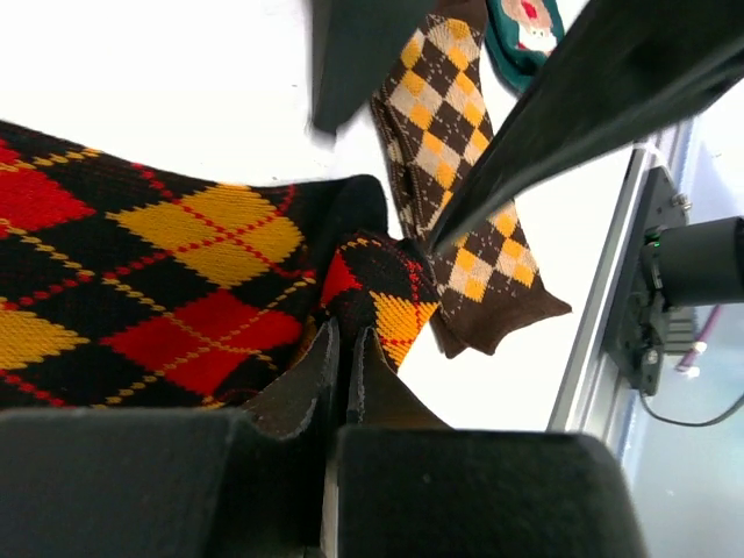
### Suppose someone mistakenly exchanged the positions of the red argyle sock at pixel 176,267 and the brown argyle sock at pixel 493,258. Would the brown argyle sock at pixel 493,258 end up on the left or right of the red argyle sock at pixel 176,267 from this camera's view?
Left.

### From the camera's view, to sweep the red argyle sock at pixel 176,267 away from the gripper, do you sweep to the right?
No.

